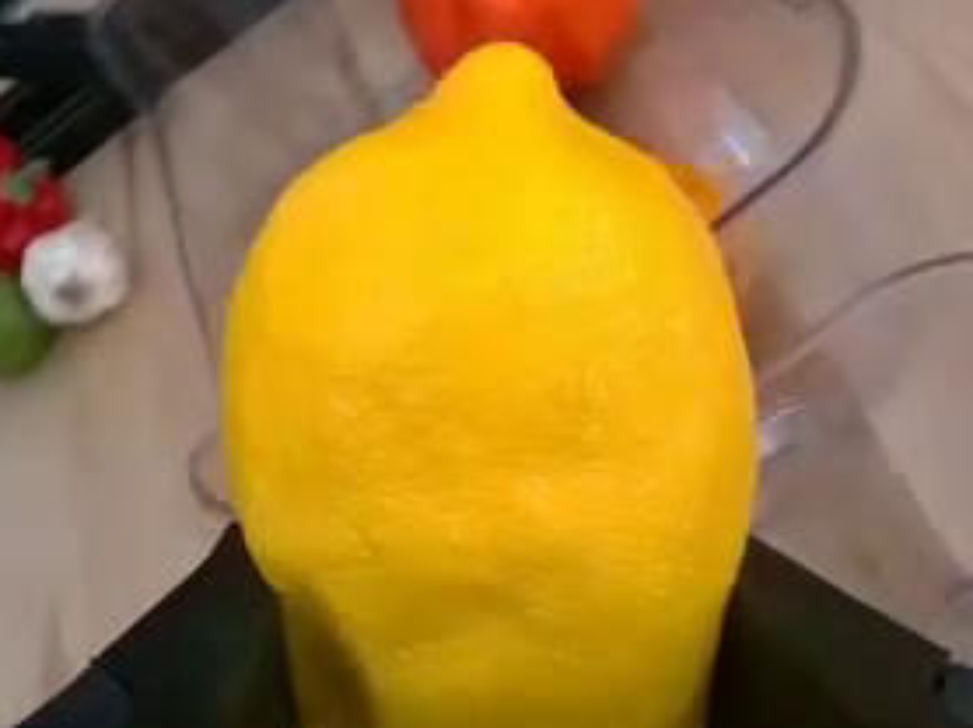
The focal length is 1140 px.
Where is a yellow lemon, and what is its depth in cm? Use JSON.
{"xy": [491, 432], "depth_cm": 8.0}
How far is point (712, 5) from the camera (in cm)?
38.5
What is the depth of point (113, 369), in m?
0.481
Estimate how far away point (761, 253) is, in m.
0.330
